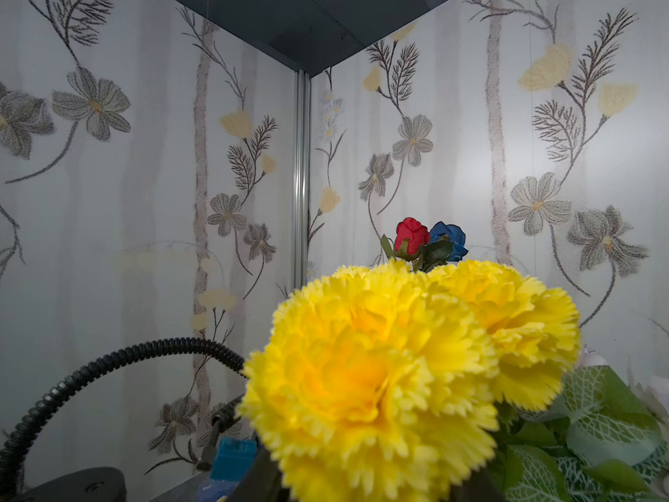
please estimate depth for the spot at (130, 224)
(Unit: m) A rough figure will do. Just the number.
0.60
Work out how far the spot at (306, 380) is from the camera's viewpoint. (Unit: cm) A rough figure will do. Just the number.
6
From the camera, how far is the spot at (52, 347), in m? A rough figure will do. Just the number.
0.53
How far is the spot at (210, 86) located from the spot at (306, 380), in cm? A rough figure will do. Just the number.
80
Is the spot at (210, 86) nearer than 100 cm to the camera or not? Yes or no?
yes
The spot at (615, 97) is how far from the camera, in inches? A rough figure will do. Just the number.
15
